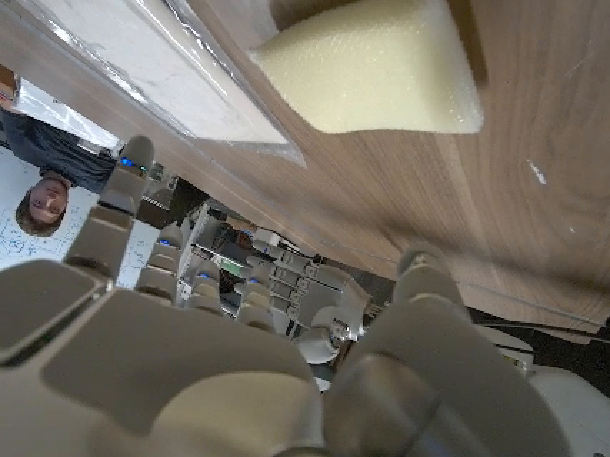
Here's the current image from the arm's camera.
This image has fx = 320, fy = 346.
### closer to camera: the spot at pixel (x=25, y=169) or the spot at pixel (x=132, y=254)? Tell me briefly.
That's the spot at pixel (x=25, y=169).

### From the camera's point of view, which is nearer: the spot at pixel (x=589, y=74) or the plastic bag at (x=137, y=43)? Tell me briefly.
The spot at pixel (x=589, y=74) is nearer.

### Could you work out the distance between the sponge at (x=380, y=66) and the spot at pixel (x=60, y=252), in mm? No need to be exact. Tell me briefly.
They're about 2228 mm apart.

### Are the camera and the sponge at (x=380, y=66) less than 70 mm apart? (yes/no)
no

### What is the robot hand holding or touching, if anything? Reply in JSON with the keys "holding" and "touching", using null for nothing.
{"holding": null, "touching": null}

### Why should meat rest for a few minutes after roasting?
Resting helps the meat keep its juices, so less runs out when it is sliced.

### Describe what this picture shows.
A robot hand's wrist camera looks past its grey fingers at a wooden surface with a pale yellow spongy piece and a clear plastic package on it, while a person appears upside down in the background near a whiteboard.

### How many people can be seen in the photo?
One person

